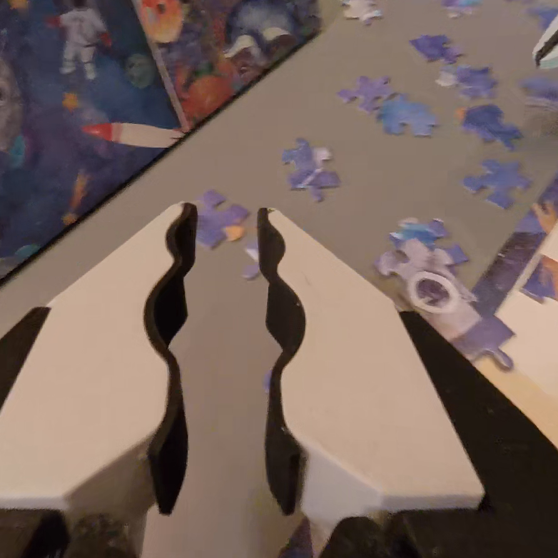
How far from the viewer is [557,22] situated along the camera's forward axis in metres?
0.236

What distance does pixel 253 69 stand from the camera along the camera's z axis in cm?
31.4

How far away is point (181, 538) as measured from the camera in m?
0.168

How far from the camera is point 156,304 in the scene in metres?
0.096

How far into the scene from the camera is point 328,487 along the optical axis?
0.071m

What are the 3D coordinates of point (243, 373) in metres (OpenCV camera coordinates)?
(-0.016, 0.037, 0.205)

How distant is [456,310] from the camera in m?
0.232

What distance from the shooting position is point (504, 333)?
0.227 m

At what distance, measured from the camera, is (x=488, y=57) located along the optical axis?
1.165 ft

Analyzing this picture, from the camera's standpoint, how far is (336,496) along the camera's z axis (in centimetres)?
7.1
